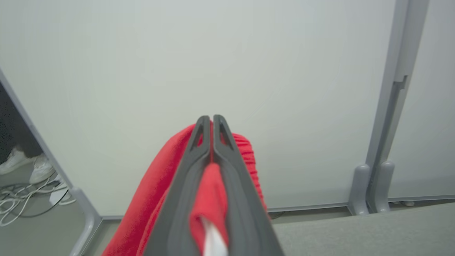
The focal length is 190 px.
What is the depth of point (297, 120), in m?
0.499
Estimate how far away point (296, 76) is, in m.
0.449
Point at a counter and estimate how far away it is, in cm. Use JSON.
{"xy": [378, 225], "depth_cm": 29.9}
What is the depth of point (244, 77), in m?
0.459
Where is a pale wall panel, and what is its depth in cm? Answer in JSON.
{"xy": [200, 51], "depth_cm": 44.0}
